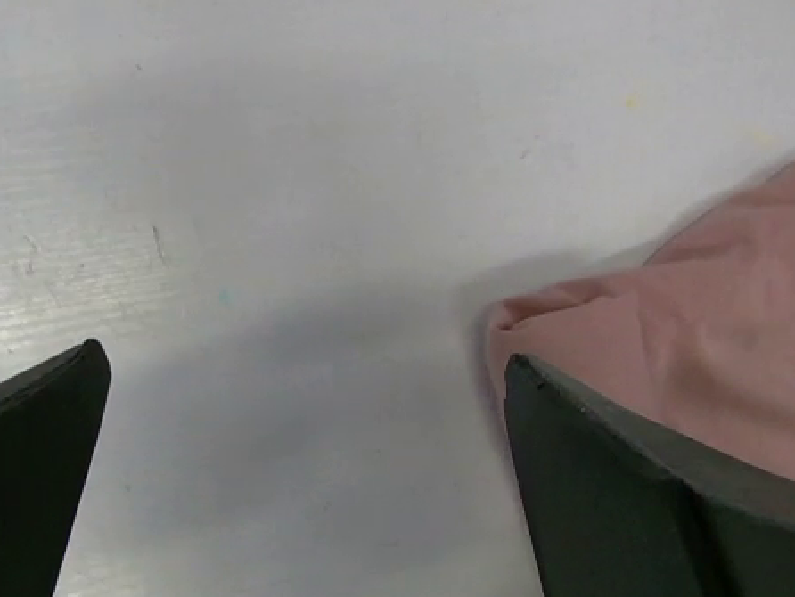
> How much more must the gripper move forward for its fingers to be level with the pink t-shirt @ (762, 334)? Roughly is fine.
10 centimetres
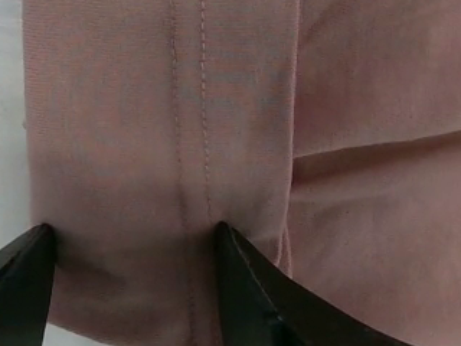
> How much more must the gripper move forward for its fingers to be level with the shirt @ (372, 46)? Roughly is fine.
3 centimetres
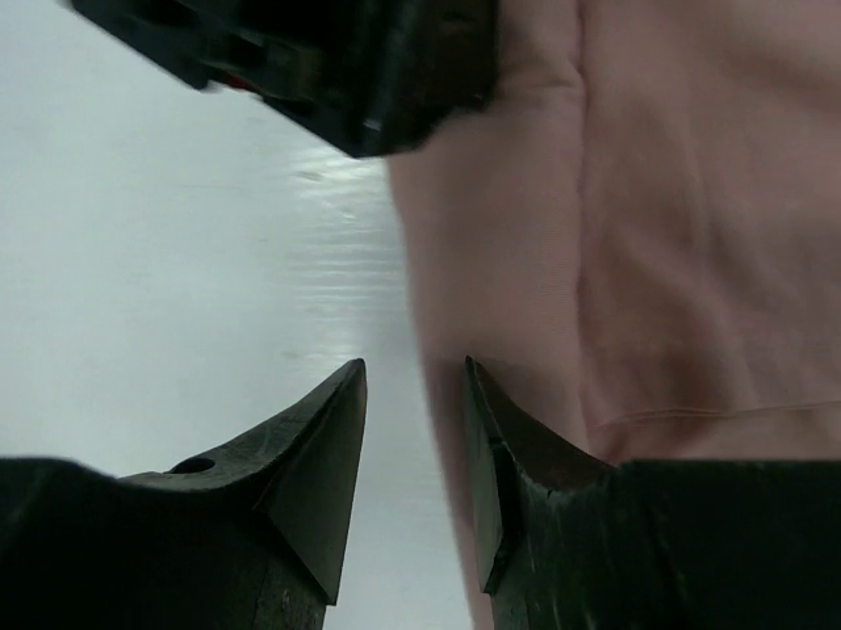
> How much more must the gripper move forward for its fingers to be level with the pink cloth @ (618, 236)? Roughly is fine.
5 centimetres
